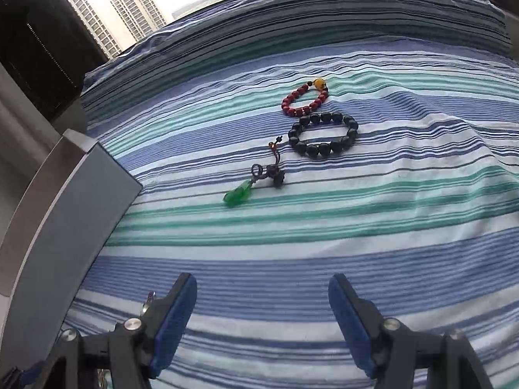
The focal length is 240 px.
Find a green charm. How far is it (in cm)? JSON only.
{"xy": [240, 193], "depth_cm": 24.2}
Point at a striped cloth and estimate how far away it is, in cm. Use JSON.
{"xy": [445, 215], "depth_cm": 16.3}
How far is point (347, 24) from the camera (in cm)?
33.8
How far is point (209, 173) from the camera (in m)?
0.279
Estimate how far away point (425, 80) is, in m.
0.248
